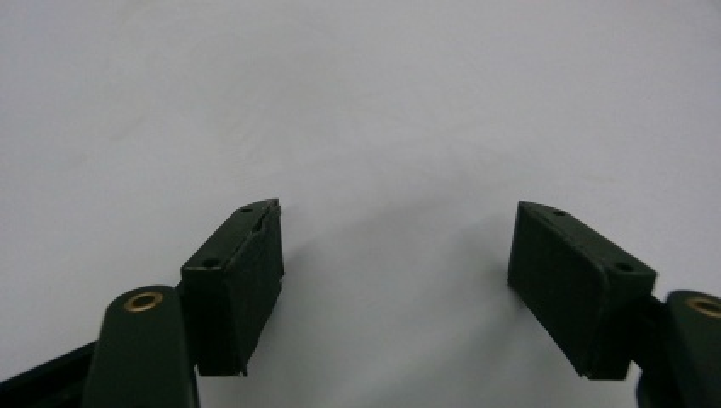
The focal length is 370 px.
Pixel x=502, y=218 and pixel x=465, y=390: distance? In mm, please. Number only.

78

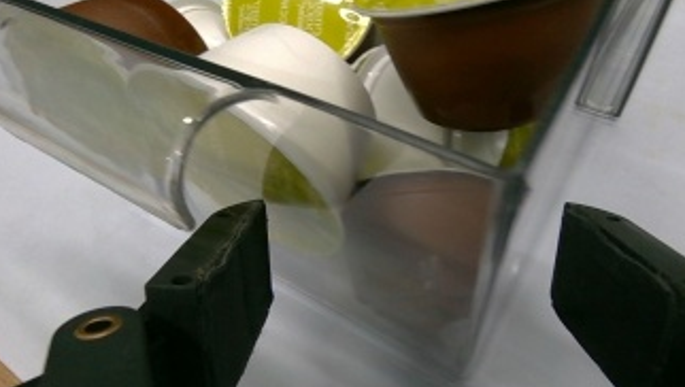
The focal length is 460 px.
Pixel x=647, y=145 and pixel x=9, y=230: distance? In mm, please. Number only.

251

